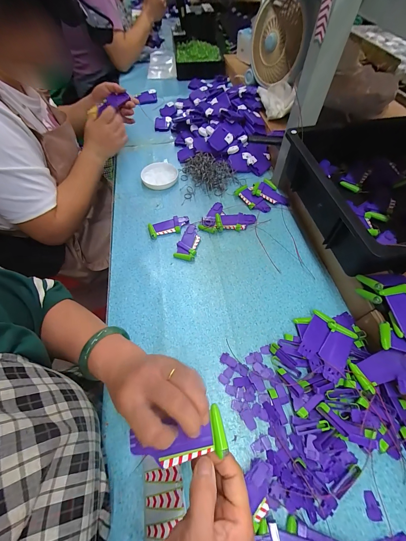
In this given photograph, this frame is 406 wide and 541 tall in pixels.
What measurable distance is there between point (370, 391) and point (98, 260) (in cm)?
71.3

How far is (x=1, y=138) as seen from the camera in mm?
436

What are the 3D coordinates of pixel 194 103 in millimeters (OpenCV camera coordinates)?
(-27, -555, 803)

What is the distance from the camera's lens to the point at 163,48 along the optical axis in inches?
45.85

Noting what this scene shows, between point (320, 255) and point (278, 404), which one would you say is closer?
point (278, 404)

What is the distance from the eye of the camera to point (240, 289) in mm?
454

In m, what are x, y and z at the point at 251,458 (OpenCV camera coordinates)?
(0.064, 0.247, 0.317)

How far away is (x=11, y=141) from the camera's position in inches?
17.77

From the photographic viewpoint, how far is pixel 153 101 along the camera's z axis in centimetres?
88.0

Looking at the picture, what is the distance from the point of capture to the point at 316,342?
37.7cm

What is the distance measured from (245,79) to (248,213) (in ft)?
1.74

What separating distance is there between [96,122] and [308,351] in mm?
672

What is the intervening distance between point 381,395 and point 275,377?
145mm

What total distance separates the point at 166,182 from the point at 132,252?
228mm

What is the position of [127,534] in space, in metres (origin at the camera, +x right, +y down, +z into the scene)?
(-0.088, 0.308, 0.282)

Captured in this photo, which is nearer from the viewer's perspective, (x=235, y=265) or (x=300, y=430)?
(x=300, y=430)

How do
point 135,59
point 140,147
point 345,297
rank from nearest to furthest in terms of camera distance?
point 345,297 → point 140,147 → point 135,59

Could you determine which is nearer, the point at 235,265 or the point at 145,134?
the point at 235,265

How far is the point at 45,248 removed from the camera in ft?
2.23

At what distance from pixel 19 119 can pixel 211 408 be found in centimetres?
59.4

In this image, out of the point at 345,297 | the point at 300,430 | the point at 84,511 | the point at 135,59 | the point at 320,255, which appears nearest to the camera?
the point at 84,511

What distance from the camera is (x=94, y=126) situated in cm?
59.2

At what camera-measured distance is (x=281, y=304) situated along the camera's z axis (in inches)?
17.19
